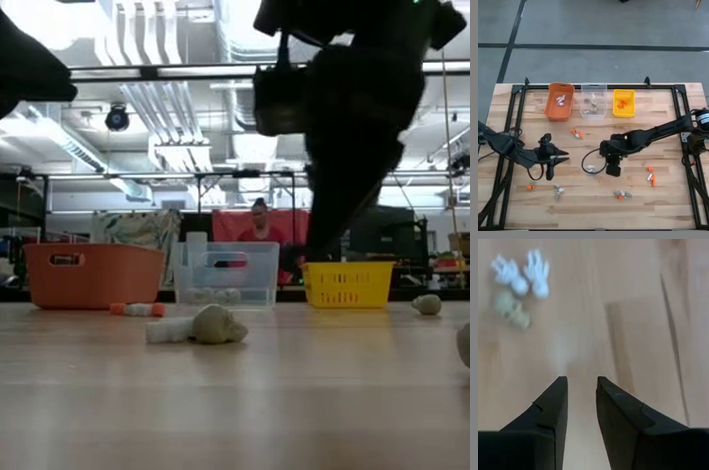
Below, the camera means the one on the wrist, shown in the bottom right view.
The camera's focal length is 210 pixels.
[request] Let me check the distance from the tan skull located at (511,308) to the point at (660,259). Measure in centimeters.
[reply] Somewhere around 11.6 centimeters.
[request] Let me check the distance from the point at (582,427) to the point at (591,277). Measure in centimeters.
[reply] Somewhere around 11.5 centimeters.
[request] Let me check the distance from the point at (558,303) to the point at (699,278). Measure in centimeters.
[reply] Somewhere around 10.4 centimeters.
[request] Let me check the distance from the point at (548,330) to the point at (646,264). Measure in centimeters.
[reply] Somewhere around 8.8 centimeters.
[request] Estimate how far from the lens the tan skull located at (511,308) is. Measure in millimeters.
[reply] Looks like 145 millimeters.
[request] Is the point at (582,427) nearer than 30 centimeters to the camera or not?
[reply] yes
